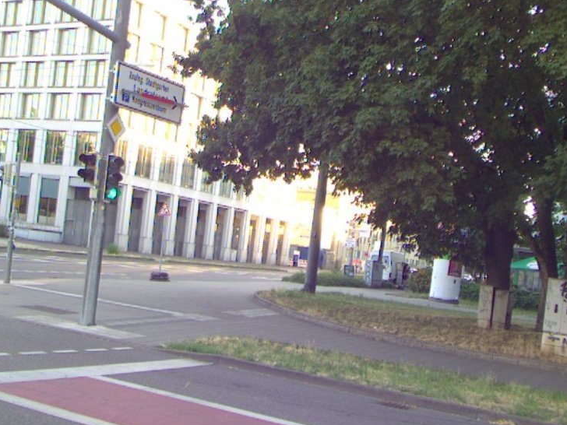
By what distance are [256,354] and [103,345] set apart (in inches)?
101

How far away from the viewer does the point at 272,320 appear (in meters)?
18.9

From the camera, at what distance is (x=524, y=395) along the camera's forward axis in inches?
467

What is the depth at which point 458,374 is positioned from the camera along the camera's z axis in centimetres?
1318

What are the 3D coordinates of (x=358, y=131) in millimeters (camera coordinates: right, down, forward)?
(1342, -1400, 14344)

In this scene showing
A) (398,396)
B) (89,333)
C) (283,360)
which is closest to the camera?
(398,396)

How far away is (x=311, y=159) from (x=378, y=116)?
4.46 metres

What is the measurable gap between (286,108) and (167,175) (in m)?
61.5

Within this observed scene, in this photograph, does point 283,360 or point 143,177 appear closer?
point 283,360

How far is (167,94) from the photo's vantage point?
50.1 feet

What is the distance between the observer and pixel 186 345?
1289cm

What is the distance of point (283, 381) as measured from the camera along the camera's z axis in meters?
11.1

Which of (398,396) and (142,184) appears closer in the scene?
(398,396)

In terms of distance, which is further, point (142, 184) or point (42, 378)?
point (142, 184)

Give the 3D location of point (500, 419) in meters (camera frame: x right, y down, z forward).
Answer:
(2.75, 2.56, 9.91)

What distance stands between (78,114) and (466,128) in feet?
193

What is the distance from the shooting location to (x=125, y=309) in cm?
1767

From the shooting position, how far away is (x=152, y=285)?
27.0 metres

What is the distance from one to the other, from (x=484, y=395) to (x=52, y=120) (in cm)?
6609

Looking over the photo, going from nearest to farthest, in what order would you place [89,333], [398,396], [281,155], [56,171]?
1. [398,396]
2. [89,333]
3. [281,155]
4. [56,171]

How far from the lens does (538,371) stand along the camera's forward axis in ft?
49.1

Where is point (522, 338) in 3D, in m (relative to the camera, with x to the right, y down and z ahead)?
(5.33, 2.75, 17.54)

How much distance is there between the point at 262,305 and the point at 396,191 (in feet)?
28.0
